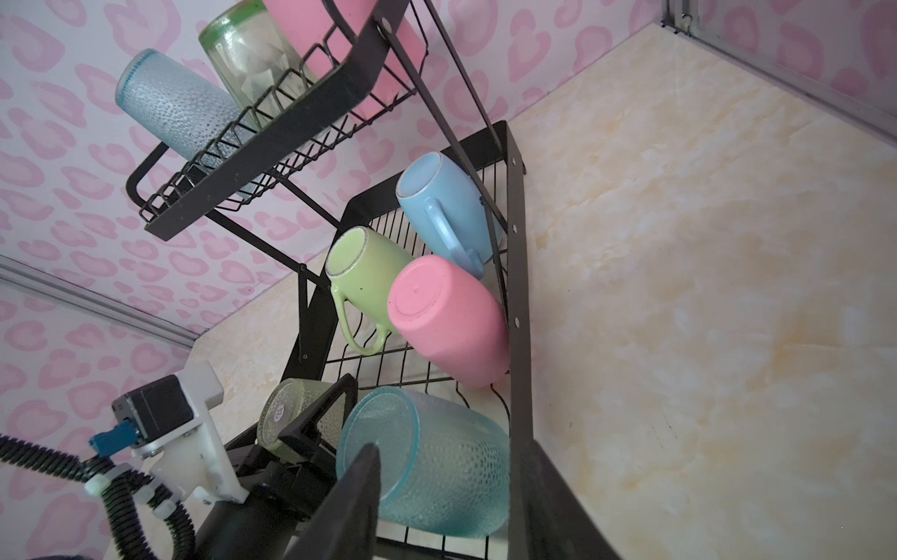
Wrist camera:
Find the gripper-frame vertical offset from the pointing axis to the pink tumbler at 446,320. down 0.031 meters
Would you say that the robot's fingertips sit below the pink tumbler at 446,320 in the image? yes
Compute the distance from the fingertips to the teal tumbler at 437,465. 0.082 meters
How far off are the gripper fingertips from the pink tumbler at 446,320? 0.123 meters
